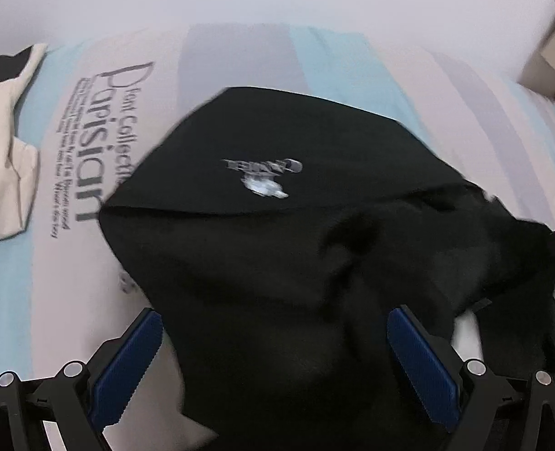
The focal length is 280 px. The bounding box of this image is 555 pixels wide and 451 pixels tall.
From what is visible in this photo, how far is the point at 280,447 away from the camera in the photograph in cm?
12.3

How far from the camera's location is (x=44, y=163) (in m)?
0.197

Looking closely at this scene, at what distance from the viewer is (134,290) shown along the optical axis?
179 mm

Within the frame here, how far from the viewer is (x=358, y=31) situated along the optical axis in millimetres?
395

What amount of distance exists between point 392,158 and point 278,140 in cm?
8.7

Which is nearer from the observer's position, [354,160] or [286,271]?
[286,271]

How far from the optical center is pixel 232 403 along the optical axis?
5.04 inches

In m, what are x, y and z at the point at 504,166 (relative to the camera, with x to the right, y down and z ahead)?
(0.341, -0.093, 0.319)

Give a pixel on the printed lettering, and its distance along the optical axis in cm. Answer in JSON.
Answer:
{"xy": [94, 141], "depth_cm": 21.3}

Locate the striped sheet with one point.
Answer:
(3, 282)

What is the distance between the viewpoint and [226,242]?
0.168 metres

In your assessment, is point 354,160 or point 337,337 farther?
point 354,160

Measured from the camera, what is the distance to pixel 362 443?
0.393 ft

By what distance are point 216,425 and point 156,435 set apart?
0.164ft

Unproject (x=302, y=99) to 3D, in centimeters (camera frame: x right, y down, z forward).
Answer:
(2.0, -10.4, 21.8)

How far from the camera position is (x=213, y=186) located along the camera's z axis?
0.175m

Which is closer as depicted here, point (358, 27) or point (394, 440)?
point (394, 440)

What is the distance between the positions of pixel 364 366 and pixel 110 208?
7.33 inches

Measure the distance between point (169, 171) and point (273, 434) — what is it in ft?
0.571
